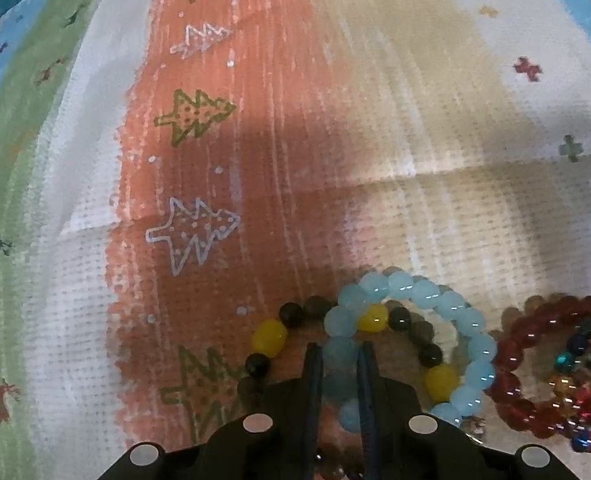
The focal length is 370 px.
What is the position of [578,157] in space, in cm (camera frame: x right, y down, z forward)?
(14.4, -4.7, 14.6)

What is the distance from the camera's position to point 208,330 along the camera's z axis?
14.0 cm

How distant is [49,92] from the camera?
0.707 feet

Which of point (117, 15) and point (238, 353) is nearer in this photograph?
point (238, 353)

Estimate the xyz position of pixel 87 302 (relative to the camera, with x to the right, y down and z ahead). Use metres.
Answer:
(-0.097, 0.027, 0.149)

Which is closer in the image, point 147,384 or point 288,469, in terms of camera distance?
point 288,469

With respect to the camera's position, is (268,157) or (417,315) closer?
(417,315)

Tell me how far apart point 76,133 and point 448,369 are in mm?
235

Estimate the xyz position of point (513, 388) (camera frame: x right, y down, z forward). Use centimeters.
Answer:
(8.4, 5.7, 11.5)

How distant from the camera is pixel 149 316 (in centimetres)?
14.4

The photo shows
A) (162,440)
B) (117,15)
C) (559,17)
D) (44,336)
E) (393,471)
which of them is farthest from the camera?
(117,15)

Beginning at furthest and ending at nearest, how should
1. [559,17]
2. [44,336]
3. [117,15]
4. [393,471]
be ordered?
[117,15], [559,17], [44,336], [393,471]

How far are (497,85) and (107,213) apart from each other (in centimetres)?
21.4

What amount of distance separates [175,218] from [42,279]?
8.4 centimetres

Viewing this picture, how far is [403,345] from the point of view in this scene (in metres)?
0.131

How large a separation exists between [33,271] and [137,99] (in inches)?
4.43

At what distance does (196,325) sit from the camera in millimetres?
141

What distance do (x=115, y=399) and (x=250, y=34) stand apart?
8.24 inches

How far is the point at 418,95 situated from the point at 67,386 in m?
0.222

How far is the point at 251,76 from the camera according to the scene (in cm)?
18.6

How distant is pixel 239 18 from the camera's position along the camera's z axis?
0.208m

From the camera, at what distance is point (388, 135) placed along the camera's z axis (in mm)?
163

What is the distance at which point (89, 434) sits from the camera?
0.127m
